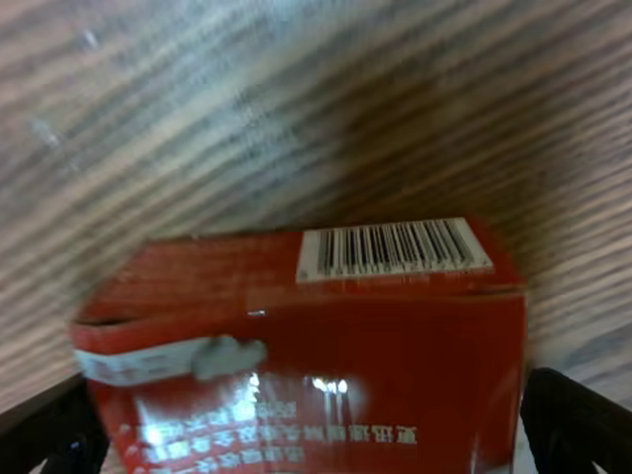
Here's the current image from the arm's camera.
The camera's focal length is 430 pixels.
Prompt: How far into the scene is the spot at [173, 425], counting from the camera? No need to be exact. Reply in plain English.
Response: The depth of the spot at [173, 425] is 0.07 m.

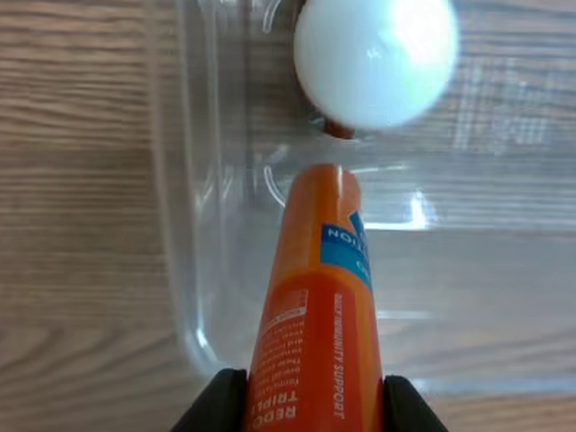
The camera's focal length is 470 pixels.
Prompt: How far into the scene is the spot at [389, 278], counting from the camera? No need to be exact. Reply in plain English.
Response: The depth of the spot at [389, 278] is 0.23 m.

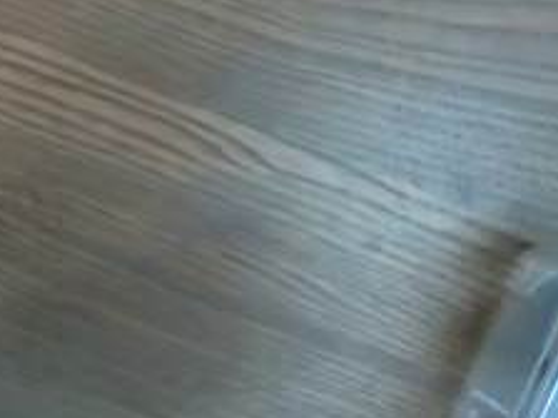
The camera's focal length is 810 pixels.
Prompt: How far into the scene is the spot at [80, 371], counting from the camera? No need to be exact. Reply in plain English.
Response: The depth of the spot at [80, 371] is 0.35 m.

